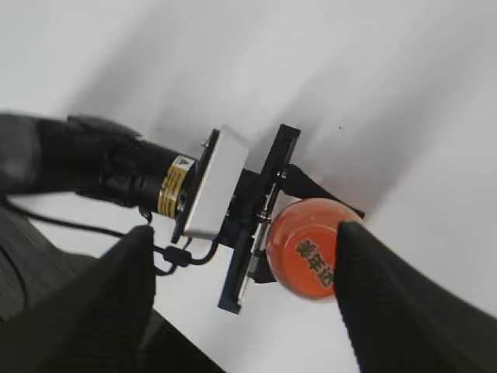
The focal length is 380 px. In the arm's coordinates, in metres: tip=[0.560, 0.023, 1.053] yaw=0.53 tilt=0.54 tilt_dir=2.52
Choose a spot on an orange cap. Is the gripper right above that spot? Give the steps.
Orange cap: pixel (300, 249)
Going straight down, the gripper lands at: (281, 228)
Error right in the picture ≈ 0.013 m
Error up in the picture ≈ -0.005 m
Picture right, in the arm's axes = (cos(yaw), sin(yaw)) = (cos(0.53), sin(0.53)) = (0.863, 0.506)
Picture up, in the arm's axes = (-sin(yaw), cos(yaw)) = (-0.506, 0.863)
Move = error right × picture right + error up × picture up = 0.013 × (0.863, 0.506) + (-0.005) × (-0.506, 0.863) = (0.014, 0.002) m
New position = tip + move = (0.560, 0.023) + (0.014, 0.002) = (0.574, 0.025) m
Distance to move = √(0.014² + 0.002²) = 0.014 m
Lined up (within 0.02 m)? 0.014 < 0.02, so yes
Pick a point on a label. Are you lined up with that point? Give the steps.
Label: pixel (182, 165)
Going straight down, the gripper lands at: (281, 228)
Error right in the picture ≈ -0.093 m
Error up in the picture ≈ 0.043 m
Picture right, in the arm's axes = (cos(yaw), sin(yaw)) = (cos(0.53), sin(0.53)) = (0.863, 0.506)
Picture up, in the arm's axes = (-sin(yaw), cos(yaw)) = (-0.506, 0.863)
Move = error right × picture right + error up × picture up = -0.093 × (0.863, 0.506) + 0.043 × (-0.506, 0.863) = (-0.102, -0.010) m
New position = tip + move = (0.560, 0.023) + (-0.102, -0.010) = (0.458, 0.013) m
Distance to move = √((-0.102)² + (-0.010)²) = 0.102 m
Lined up (within 0.02 m)? 0.102 ≥ 0.02, so no
